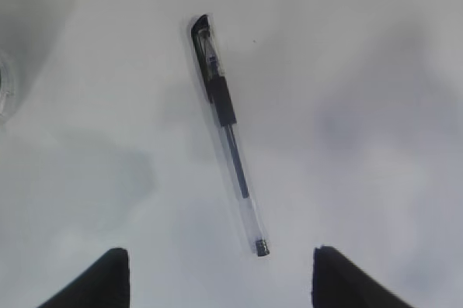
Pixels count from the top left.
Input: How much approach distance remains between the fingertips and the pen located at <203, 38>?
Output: Around 14.6cm.
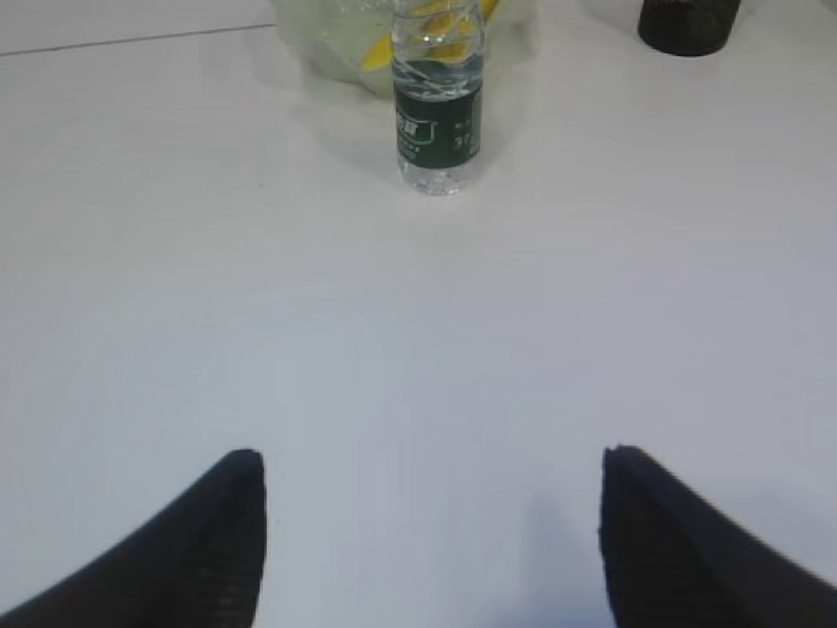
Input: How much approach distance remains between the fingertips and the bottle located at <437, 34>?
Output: Around 33.9cm.
